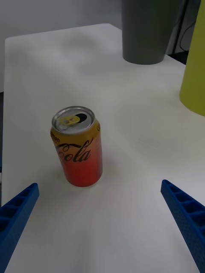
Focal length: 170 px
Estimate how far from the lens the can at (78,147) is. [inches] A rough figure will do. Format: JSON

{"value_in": 8}

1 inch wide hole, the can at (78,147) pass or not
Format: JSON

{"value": false}

